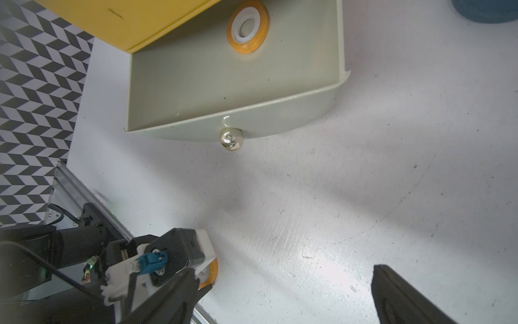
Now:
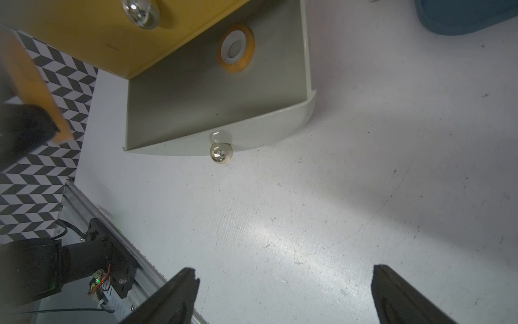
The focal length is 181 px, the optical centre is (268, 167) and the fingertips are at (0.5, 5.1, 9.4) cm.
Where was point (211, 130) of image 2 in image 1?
[223, 113]
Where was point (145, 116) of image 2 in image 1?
[148, 95]
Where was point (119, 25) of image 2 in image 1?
out of view
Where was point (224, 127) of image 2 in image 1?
[237, 110]
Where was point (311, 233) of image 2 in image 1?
[321, 228]
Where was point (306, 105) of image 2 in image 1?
[337, 88]
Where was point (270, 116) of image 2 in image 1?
[293, 99]
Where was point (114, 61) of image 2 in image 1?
[116, 31]
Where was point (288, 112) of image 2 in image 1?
[314, 96]
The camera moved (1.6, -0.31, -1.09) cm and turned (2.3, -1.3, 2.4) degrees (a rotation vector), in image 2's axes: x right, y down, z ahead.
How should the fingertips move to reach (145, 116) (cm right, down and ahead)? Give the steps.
In image 1: (148, 95)
Lens distortion: small
Corrected for the turn = (148, 95) rotated by (-2.3, 1.3, -2.4) degrees = (153, 109)
Shift in x = 153 - 145 = 8 px, too small to triangulate
Estimated depth ≈ 21.7 cm
Right of the camera ≈ -14.9 cm
Down from the camera ≈ -5.8 cm
From the fingertips = (right, down, depth) - fingertips = (-14.9, -5.8, 21.7) - (0.5, 5.1, 9.4) = (-15.4, -10.9, 12.3) cm
Would closing now pinch that exact spot? no
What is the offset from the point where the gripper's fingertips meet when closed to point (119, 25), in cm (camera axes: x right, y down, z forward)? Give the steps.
In image 1: out of view, so can't triangulate
Estimated depth ≈ 13.9 cm
Right of the camera ≈ -11.5 cm
Down from the camera ≈ -10.2 cm
From the fingertips = (right, down, depth) - fingertips = (-11.5, -10.2, 13.9) - (0.5, 5.1, 9.4) = (-12.0, -15.3, 4.5) cm
Would closing now pinch that exact spot? no
